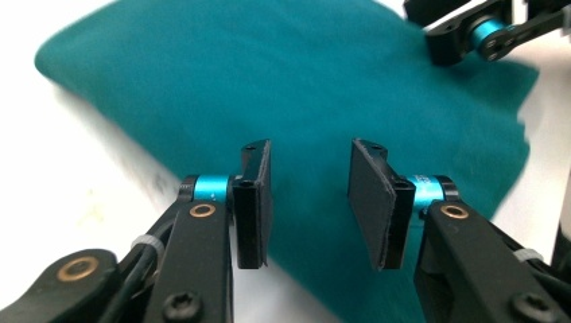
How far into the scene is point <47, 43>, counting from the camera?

167 millimetres

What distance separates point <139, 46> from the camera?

168 millimetres

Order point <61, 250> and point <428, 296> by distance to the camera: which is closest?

Point <428, 296>

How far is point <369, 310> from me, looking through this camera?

106 millimetres

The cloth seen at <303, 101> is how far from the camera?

162 millimetres

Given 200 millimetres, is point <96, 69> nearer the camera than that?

Yes

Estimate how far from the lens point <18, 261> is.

115 millimetres

